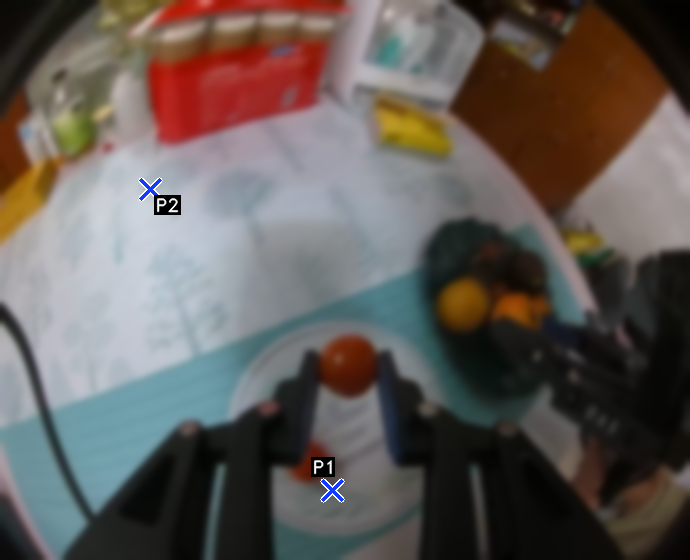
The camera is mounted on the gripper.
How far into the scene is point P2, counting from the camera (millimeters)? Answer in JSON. {"result_mm": 254}
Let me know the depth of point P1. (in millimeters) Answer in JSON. {"result_mm": 178}
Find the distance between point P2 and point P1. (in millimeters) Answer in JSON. {"result_mm": 389}
